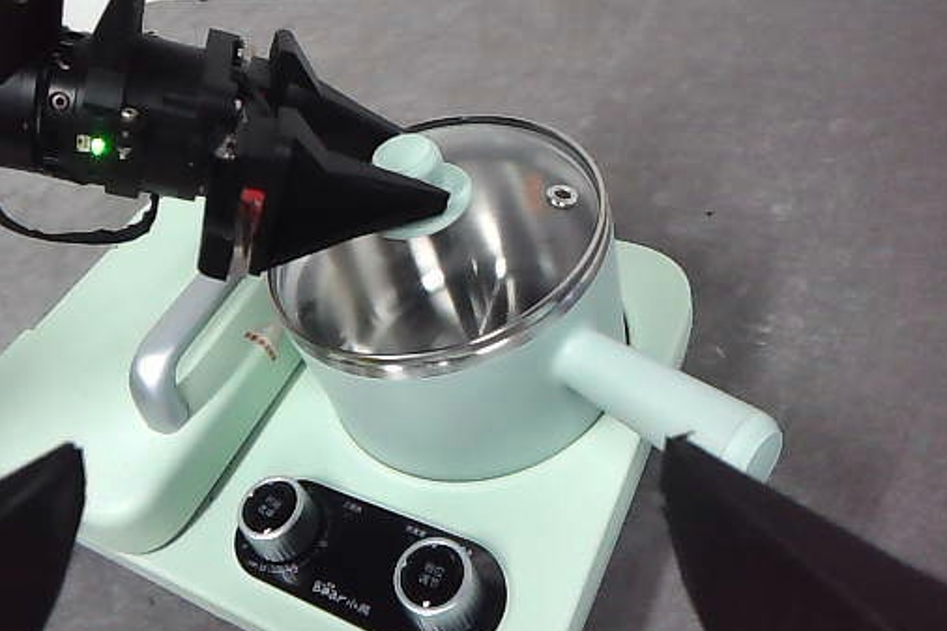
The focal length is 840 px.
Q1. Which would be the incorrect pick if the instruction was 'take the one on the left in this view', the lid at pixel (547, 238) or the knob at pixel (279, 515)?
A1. the lid

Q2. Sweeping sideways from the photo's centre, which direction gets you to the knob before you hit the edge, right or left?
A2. left

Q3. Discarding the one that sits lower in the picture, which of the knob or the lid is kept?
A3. the lid

